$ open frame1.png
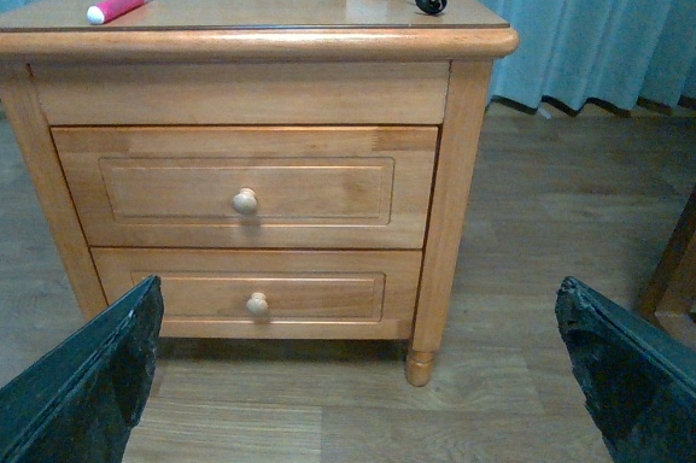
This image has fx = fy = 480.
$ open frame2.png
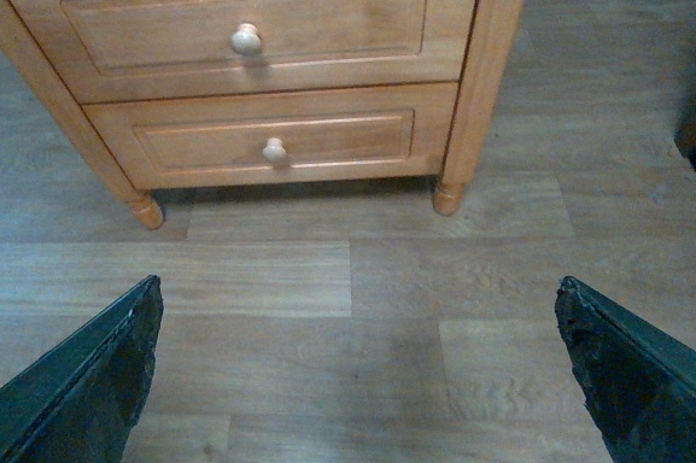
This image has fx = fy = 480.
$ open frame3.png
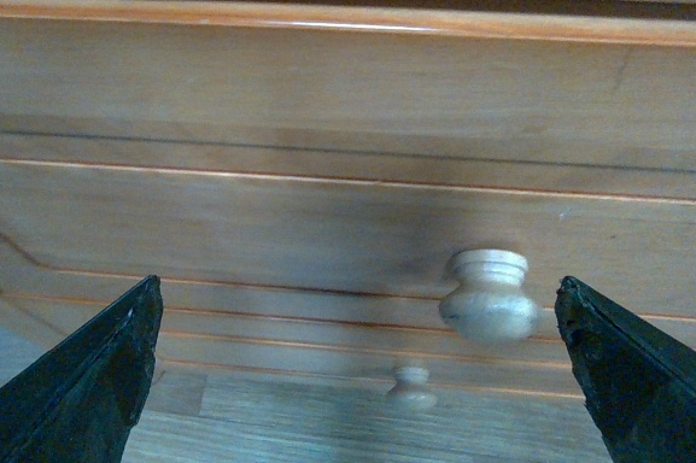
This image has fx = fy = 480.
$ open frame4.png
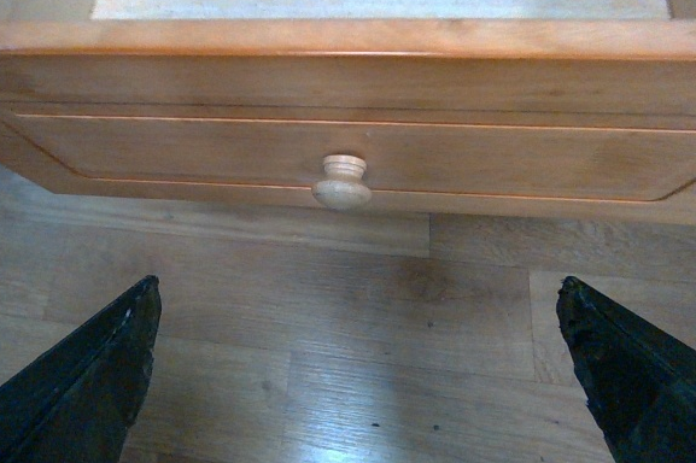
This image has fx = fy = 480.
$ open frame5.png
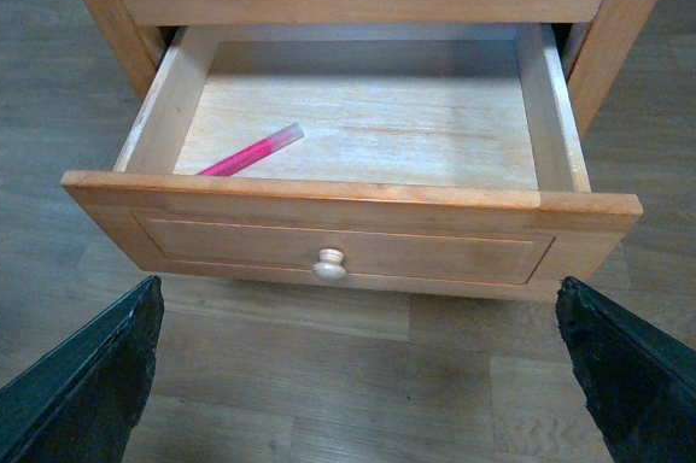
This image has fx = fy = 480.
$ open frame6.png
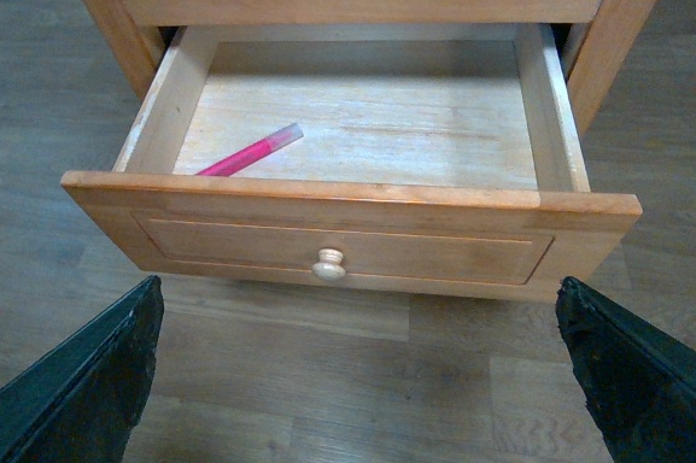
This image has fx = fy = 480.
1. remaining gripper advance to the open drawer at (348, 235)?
8 inches or so.
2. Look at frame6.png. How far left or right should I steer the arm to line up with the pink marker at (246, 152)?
Should be 3 inches left.
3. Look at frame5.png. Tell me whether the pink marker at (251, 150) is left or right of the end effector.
Pretty sure it's left.
